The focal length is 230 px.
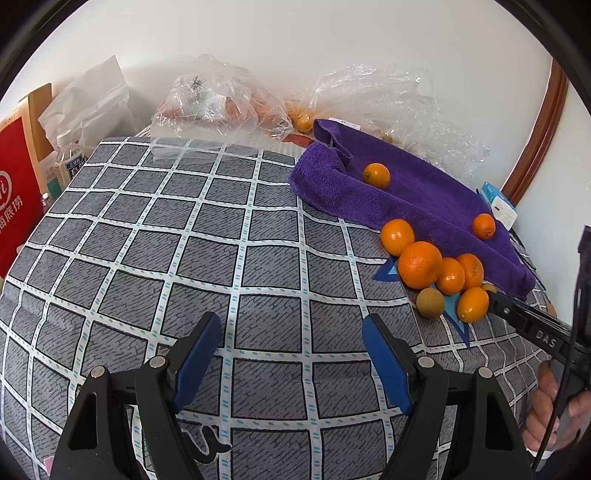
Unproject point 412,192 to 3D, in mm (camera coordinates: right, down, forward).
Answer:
(173, -91, 285)

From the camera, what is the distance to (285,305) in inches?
5.13

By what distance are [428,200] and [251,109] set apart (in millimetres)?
283

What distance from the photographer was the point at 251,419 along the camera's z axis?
0.084 metres

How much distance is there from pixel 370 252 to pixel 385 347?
0.364ft

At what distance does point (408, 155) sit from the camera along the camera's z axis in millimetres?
323

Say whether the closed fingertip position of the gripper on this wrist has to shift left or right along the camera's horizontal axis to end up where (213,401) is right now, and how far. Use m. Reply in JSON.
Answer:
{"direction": "left", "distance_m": 0.037}

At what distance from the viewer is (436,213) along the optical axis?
0.871ft

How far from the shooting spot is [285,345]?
4.55 inches

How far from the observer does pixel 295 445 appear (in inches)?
3.10

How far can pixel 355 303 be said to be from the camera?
146 millimetres

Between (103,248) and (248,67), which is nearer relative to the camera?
(103,248)

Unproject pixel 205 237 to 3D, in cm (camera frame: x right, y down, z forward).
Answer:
(-6.1, -1.3, 15.1)

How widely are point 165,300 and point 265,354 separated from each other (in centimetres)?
6.4

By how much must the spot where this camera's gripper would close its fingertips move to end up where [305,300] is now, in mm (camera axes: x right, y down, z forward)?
(8, -8, 5)

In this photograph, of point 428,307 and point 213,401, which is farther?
point 428,307

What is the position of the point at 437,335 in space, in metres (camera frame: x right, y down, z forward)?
(0.111, 0.061, 0.141)

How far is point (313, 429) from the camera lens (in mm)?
86

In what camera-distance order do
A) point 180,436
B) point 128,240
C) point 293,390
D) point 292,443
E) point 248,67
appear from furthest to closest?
point 248,67, point 128,240, point 293,390, point 292,443, point 180,436

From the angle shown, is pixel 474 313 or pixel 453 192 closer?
pixel 474 313

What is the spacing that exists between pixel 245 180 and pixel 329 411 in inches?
7.71

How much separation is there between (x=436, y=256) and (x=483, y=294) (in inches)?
2.72

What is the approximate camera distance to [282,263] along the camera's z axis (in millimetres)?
149

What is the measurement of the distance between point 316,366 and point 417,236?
0.519 ft

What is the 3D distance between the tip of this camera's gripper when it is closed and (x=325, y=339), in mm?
24

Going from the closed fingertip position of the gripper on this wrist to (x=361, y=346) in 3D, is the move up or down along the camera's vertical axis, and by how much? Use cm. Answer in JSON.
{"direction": "down", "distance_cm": 1.9}

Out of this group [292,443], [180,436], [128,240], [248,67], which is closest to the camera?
[180,436]
